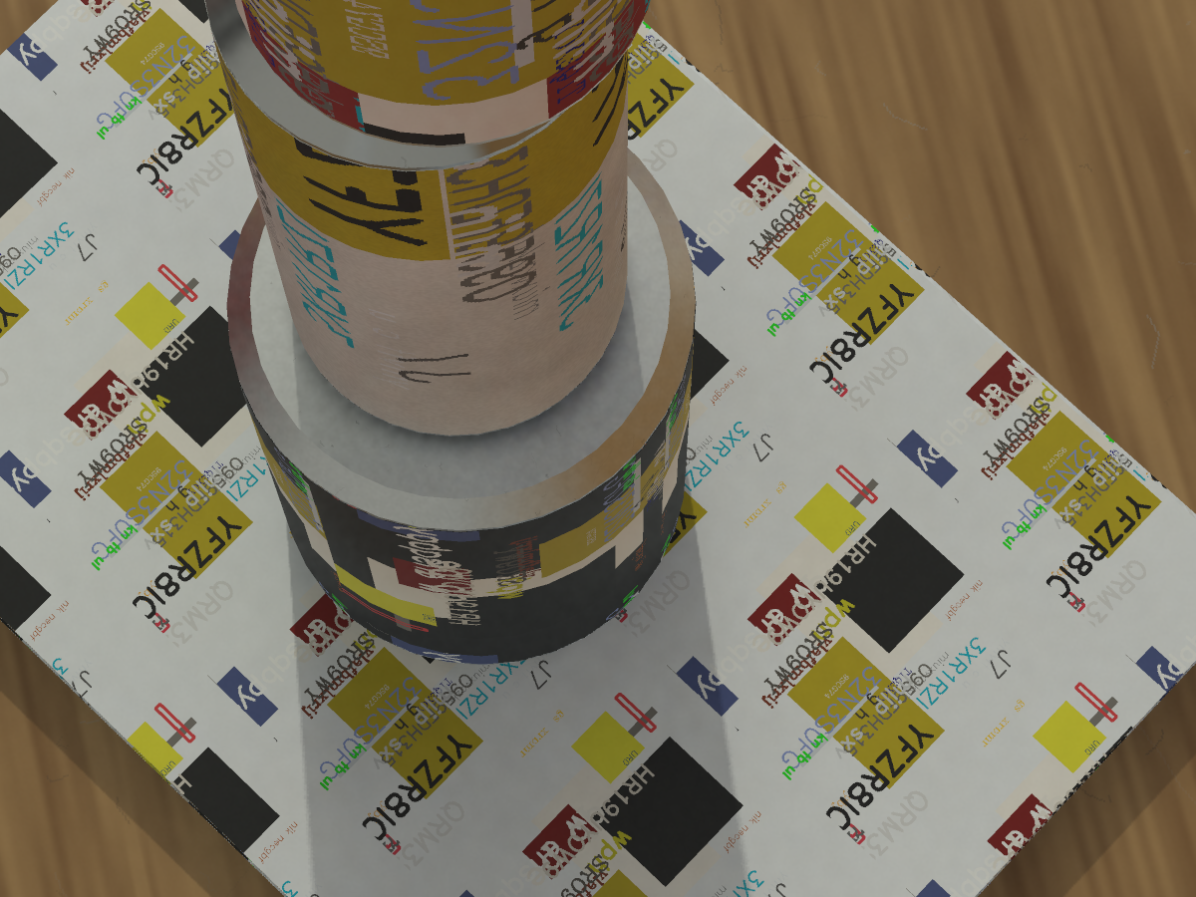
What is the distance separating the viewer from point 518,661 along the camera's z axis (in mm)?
704

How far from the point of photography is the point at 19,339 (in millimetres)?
724

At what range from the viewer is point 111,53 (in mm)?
739

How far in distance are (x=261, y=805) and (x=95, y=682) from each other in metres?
0.038

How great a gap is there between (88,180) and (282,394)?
0.460 feet

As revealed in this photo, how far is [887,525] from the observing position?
0.714 meters

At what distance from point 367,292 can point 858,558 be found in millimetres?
200

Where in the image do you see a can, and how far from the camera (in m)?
(440, 249), 0.511 m

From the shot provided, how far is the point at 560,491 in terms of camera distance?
605 mm

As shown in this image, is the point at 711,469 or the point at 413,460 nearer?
the point at 413,460

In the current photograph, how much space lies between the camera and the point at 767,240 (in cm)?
72.9

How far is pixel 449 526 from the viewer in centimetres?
60.5

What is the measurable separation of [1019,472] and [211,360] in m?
0.151

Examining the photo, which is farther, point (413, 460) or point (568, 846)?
point (568, 846)

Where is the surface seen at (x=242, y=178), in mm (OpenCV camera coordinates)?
(-67, -51, 732)

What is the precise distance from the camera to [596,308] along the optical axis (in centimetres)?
57.6

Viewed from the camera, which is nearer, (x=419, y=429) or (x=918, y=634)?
(x=419, y=429)

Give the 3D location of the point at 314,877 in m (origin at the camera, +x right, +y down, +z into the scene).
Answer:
(-0.051, 0.077, 0.698)
